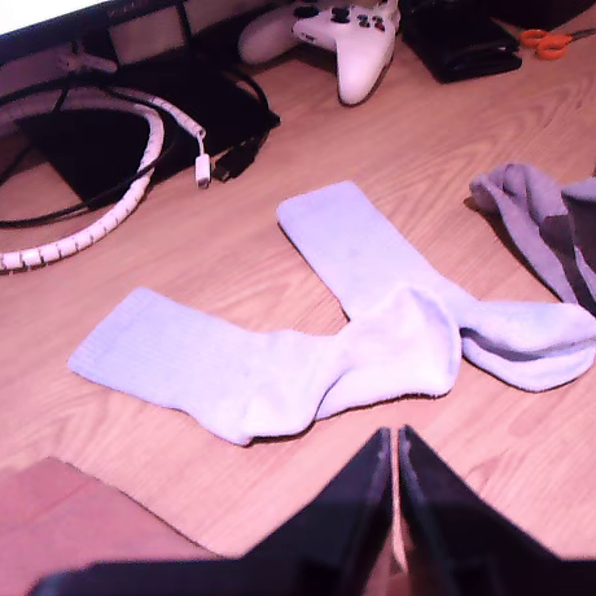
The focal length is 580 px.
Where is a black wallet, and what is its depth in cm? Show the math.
Pixel: (452, 35)
Edge pixels: (409, 45), (502, 28)
Apparent size = √((502 − 409)² + (45 − 28)²) = 95 px
Real size ≈ 9.3 cm
Distance = focal length × real size / apparent size = 580 × 9.3 / 95 = 56.8 cm
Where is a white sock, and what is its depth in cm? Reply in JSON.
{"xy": [537, 346], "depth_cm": 32.9}
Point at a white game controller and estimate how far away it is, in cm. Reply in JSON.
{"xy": [360, 33], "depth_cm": 54.2}
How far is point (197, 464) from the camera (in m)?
0.322
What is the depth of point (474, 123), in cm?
52.4
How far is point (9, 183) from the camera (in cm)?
48.2
